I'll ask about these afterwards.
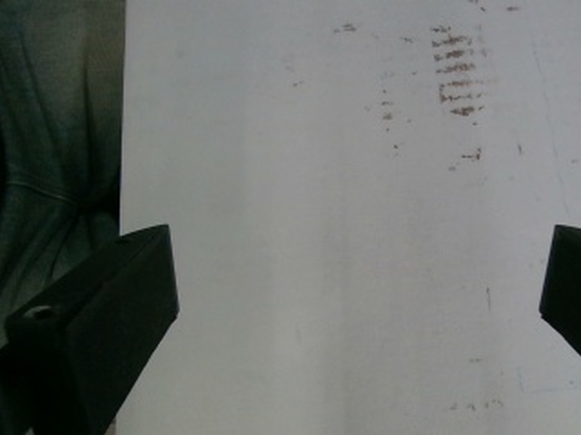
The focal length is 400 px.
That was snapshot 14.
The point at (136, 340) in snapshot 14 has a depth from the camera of 8.1 centimetres.
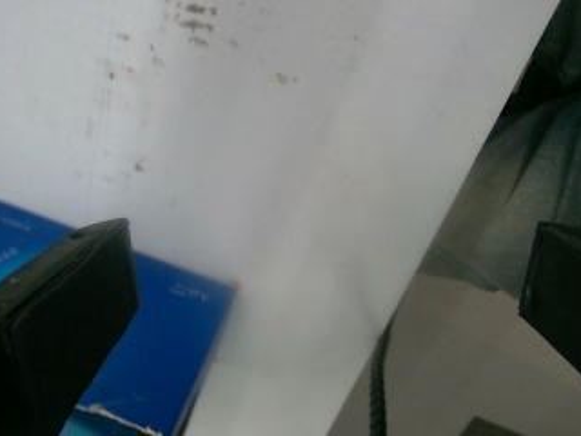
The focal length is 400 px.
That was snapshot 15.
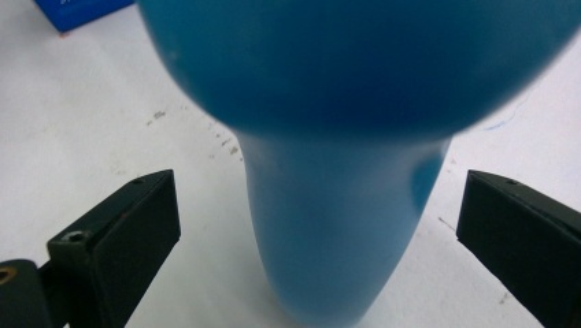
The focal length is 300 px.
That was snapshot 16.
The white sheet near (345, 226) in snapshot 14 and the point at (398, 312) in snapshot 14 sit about 6.5 centimetres from each other.
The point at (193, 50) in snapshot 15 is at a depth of 29.9 centimetres.
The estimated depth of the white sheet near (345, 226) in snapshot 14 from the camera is 26.0 centimetres.
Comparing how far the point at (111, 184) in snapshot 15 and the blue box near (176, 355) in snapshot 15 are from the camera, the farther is the point at (111, 184) in snapshot 15.
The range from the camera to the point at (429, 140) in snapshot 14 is 26.8 centimetres.
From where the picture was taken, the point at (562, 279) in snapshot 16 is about 6.3 centimetres away.
